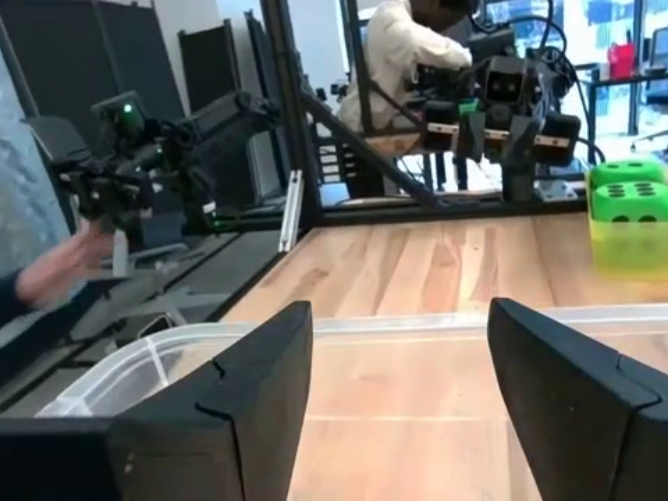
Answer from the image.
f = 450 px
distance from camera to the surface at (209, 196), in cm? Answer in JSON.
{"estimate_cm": 93.0}
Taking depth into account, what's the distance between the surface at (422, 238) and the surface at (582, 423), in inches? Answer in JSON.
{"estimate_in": 24.6}
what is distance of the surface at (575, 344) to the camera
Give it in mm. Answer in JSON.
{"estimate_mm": 76}
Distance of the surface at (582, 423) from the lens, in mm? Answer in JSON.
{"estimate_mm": 66}
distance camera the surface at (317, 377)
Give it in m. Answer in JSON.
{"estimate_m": 0.405}
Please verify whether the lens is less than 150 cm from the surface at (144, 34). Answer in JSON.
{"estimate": false}
